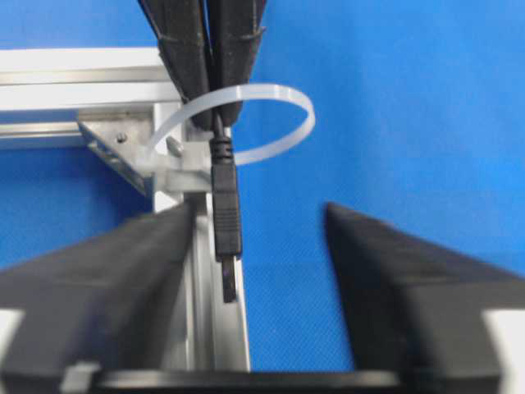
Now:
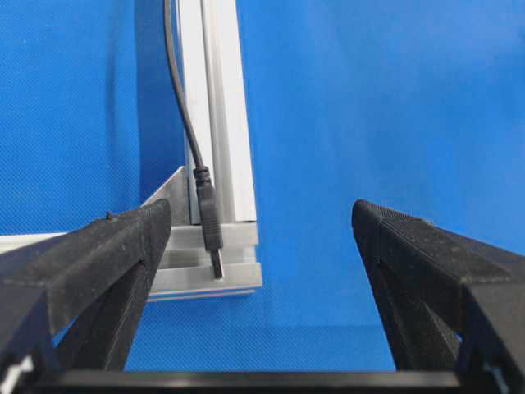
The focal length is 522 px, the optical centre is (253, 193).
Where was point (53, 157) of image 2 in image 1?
out of view
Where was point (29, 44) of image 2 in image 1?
out of view
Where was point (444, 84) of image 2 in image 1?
out of view
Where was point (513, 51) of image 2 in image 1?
out of view
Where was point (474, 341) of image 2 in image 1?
on the gripper
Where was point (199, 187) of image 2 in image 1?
moved
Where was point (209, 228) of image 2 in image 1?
moved
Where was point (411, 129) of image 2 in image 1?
out of view
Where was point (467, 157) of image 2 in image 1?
out of view
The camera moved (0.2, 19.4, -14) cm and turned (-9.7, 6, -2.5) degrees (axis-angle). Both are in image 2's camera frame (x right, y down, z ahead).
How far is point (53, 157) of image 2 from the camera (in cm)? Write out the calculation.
In image 1: out of view, so can't triangulate
Depth ≈ 24.5 cm
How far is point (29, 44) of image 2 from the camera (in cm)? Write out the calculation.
In image 1: out of view, so can't triangulate
Depth ≈ 26.2 cm
